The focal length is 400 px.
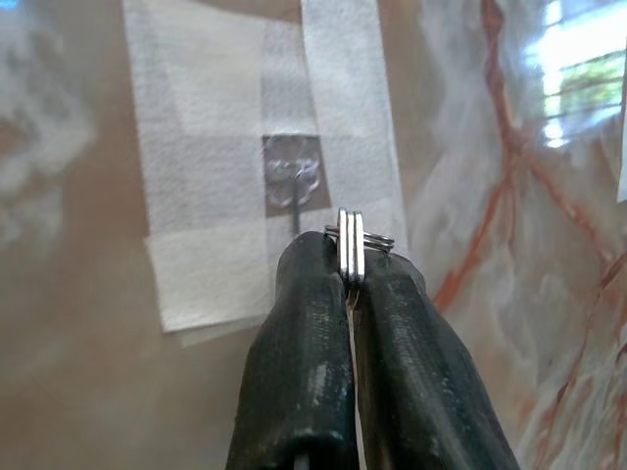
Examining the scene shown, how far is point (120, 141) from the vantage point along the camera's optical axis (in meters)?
0.10

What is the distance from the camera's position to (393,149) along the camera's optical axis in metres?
0.15

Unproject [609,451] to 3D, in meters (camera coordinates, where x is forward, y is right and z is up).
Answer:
(0.350, 0.256, -0.193)

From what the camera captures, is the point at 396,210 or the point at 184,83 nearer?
the point at 184,83

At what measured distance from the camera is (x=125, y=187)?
0.10m

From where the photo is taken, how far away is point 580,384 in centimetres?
29.2

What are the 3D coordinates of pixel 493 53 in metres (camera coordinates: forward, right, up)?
(0.183, 0.080, 0.082)

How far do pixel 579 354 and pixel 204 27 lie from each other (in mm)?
314

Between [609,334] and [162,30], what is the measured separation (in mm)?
363

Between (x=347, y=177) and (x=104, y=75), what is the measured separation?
80 millimetres

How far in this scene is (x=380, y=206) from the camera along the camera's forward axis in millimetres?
155

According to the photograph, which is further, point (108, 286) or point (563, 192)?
point (563, 192)

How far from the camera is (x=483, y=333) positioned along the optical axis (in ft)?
0.68

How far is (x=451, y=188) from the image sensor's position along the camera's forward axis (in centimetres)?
17.7

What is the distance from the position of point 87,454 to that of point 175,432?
0.075ft

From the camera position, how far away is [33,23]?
89 millimetres

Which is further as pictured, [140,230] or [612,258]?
[612,258]
